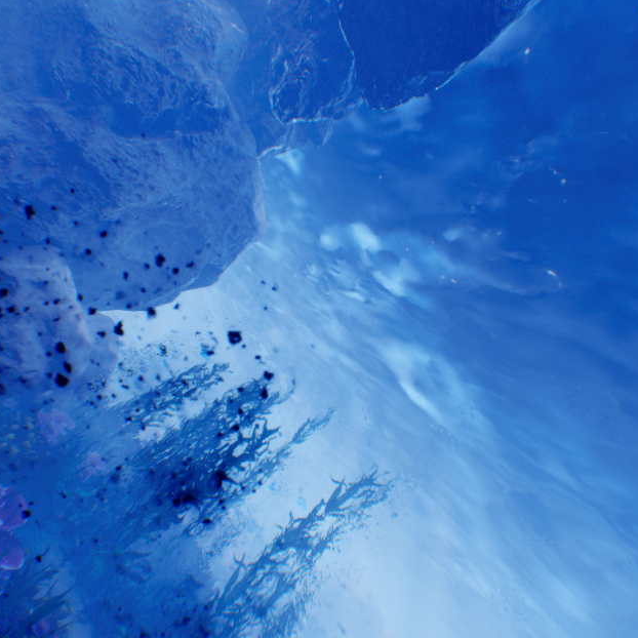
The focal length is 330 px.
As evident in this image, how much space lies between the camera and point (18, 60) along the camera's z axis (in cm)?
768

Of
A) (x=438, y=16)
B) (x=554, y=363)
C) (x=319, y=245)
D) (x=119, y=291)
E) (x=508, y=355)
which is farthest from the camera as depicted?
(x=319, y=245)

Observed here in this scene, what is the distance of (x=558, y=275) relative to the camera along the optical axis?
8378 mm

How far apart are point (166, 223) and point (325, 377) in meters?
16.2

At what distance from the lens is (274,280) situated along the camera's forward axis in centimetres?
2264

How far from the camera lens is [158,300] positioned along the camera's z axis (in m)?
12.9

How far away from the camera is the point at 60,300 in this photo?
324 inches

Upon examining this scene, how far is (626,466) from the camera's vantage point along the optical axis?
9.46 m

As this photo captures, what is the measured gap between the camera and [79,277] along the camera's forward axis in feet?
34.6

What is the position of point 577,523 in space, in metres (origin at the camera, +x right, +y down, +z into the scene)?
(9.47, 7.48, 11.96)

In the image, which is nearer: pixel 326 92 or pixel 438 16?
pixel 438 16

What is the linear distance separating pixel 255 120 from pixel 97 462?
11304 mm

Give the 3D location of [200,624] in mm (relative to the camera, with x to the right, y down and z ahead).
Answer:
(-3076, 7930, 8578)

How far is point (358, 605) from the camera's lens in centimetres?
3006

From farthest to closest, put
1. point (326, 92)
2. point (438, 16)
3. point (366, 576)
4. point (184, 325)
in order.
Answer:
point (184, 325)
point (366, 576)
point (326, 92)
point (438, 16)

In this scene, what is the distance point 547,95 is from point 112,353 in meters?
13.7

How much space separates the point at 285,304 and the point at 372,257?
10.7 m

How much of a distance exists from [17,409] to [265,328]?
21.4 metres

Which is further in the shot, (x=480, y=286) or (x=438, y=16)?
(x=480, y=286)

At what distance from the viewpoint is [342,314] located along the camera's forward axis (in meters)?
17.8

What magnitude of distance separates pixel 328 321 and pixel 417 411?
693 centimetres

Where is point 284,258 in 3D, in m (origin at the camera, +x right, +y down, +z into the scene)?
(-2.07, -3.63, 19.85)

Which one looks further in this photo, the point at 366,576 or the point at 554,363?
the point at 366,576
